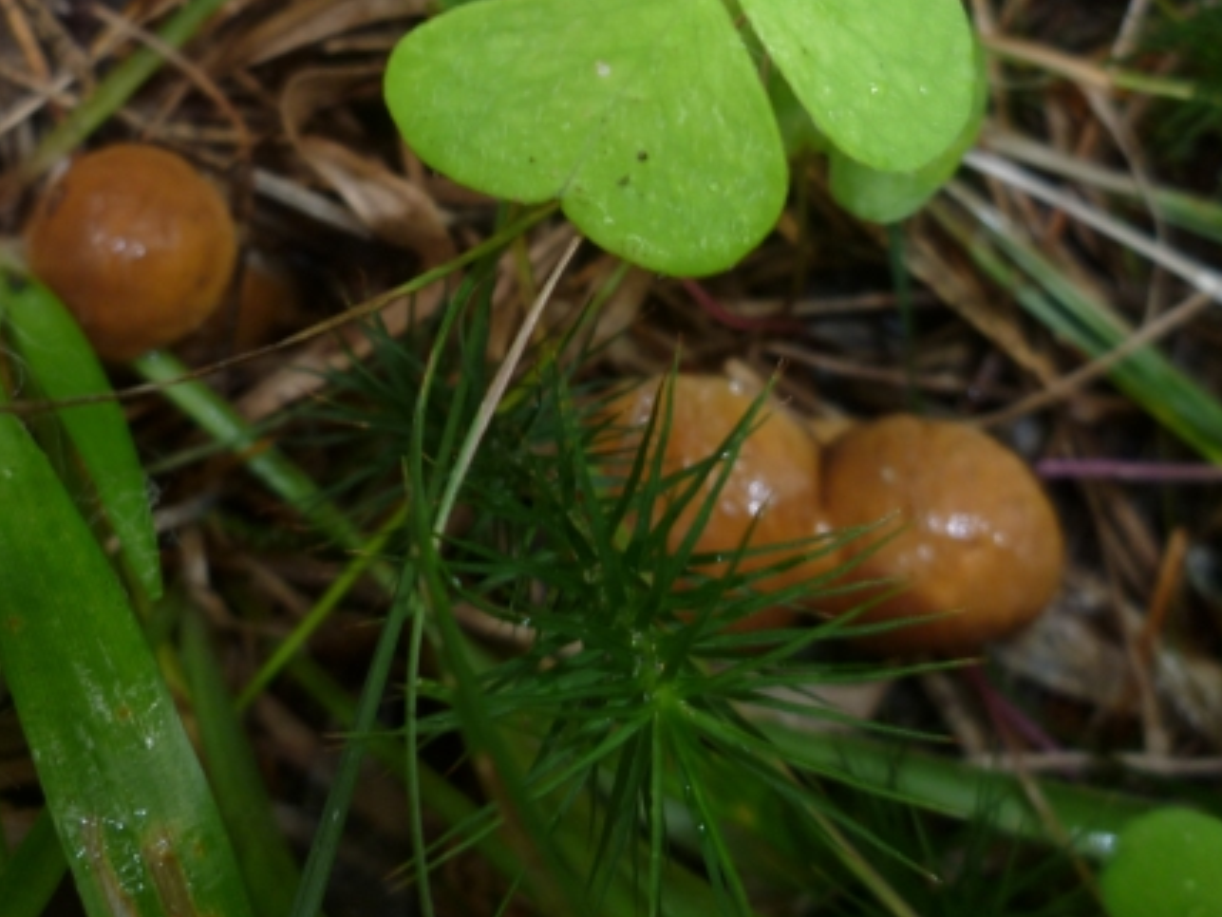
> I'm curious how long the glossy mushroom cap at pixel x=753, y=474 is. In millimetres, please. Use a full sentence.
The length of the glossy mushroom cap at pixel x=753, y=474 is about 17 millimetres.
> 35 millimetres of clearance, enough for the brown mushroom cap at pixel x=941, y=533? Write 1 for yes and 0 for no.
1
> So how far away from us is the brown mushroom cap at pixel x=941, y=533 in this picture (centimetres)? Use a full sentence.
The depth of the brown mushroom cap at pixel x=941, y=533 is 12.3 centimetres.
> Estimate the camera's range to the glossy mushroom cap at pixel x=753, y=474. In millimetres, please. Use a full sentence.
From the lens, the glossy mushroom cap at pixel x=753, y=474 is about 123 millimetres away.
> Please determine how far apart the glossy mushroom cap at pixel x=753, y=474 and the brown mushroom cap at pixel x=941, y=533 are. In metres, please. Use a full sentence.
The brown mushroom cap at pixel x=941, y=533 lies at a distance from the glossy mushroom cap at pixel x=753, y=474 of about 0.014 metres.
